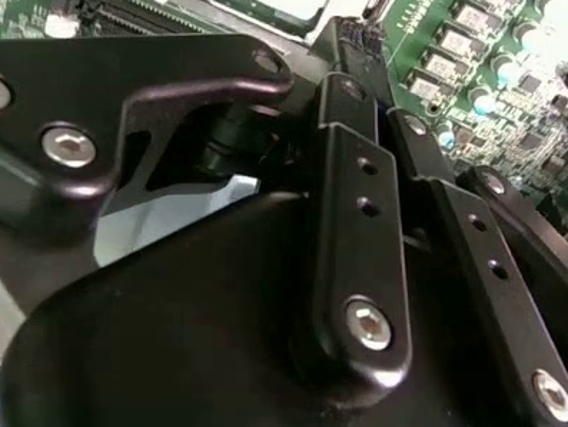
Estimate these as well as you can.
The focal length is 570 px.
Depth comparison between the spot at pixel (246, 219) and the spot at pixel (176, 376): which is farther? The spot at pixel (246, 219).
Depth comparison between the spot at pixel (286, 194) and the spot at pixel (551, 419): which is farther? The spot at pixel (286, 194).
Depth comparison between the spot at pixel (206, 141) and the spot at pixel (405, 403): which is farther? The spot at pixel (206, 141).
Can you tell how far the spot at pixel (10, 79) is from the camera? 0.078 m.
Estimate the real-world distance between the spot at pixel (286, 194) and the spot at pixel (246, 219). 0.013 m.
